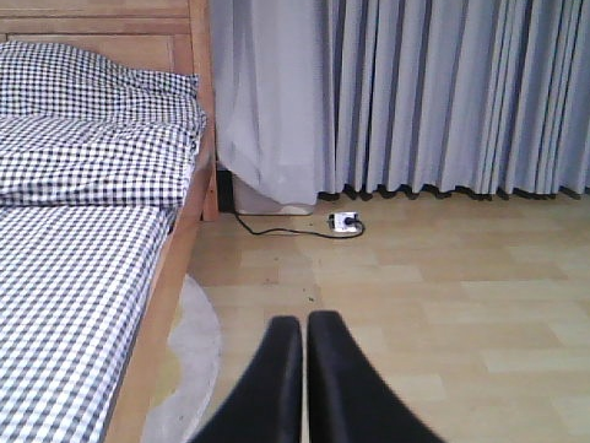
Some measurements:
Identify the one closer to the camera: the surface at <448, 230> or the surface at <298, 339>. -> surface at <298, 339>
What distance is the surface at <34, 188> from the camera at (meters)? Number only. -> 1.33
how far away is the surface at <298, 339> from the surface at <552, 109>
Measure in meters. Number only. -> 2.64
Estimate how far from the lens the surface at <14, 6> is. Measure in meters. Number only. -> 2.05
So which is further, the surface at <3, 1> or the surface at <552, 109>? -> surface at <552, 109>
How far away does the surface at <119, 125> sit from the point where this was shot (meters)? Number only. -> 1.66
